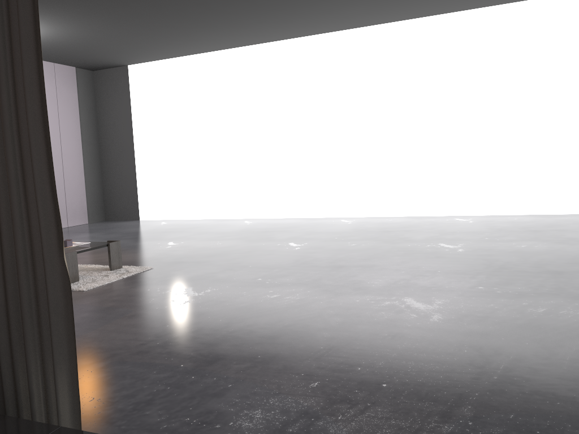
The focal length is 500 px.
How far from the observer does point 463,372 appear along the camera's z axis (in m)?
2.14

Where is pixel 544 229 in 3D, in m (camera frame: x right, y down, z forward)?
(2.95, 0.43, 5.81)

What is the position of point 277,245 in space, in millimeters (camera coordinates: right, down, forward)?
(-133, 613, 5759)

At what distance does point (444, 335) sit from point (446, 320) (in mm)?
241

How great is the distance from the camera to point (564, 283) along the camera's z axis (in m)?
3.42

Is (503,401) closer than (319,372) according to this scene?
Yes

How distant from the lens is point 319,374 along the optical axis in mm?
2199

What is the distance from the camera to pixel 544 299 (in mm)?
3090

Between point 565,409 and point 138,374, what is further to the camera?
point 138,374

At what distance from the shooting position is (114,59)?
29.8ft

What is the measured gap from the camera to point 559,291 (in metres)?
3.25

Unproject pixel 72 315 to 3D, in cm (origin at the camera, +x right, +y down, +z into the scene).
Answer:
(-63, 36, 144)

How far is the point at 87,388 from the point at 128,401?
0.27 meters

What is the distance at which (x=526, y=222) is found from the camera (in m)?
6.38

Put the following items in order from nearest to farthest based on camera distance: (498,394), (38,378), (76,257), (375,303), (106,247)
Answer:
(38,378) → (498,394) → (375,303) → (76,257) → (106,247)

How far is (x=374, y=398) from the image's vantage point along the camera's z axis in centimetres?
195

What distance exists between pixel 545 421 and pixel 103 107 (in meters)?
9.73

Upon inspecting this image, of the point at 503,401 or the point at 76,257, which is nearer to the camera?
the point at 503,401

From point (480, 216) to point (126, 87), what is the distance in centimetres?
682

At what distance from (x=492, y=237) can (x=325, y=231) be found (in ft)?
6.95

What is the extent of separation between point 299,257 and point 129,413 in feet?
10.2

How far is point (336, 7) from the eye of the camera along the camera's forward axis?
22.2ft

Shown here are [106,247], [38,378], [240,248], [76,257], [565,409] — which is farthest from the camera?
[106,247]
